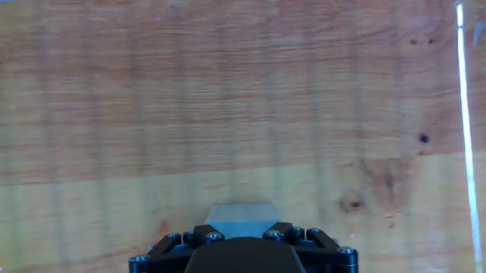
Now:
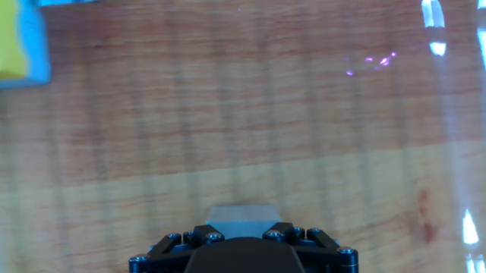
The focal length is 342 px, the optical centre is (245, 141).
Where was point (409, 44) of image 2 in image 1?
[161, 69]
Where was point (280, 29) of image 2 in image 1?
[23, 49]
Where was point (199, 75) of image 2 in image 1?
out of view
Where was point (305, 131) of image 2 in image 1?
[48, 156]
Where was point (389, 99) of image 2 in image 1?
[139, 126]
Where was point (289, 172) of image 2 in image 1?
[30, 198]
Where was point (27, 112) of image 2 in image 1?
out of view
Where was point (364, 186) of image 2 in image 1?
[110, 215]
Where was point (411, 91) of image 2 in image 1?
[162, 118]
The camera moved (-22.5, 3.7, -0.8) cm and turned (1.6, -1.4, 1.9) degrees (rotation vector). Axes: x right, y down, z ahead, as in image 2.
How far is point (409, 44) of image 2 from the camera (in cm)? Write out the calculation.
Match in image 1: (161, 69)
Lens distortion: small
With the camera's turn undone = (161, 69) rotated by (-1.6, 1.4, -1.9) degrees = (168, 82)
Disparity in x = 168 - 409 = -241 px
Pixels from centre = 168 - 245 = -77 px
Depth = (focal length * move right - pixels from centre * move ahead) / disparity = (342 * (-22.5) - (-77) * (-0.8)) / (-241) = (-7695 - 61.6) / (-241) = -7756.6 / (-241) = 32.2 cm
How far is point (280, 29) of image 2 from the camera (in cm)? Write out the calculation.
Match in image 1: (23, 49)
Lens distortion: small
With the camera's turn undone = (23, 49) rotated by (-1.6, 1.4, -1.9) degrees = (33, 68)
Disparity in x = 33 - 280 = -247 px
Pixels from centre = 33 - 245 = -212 px
Depth = (focal length * move right - pixels from centre * move ahead) / disparity = (342 * (-22.5) - (-212) * (-0.8)) / (-247) = (-7695 - 169.6) / (-247) = -7864.6 / (-247) = 31.8 cm
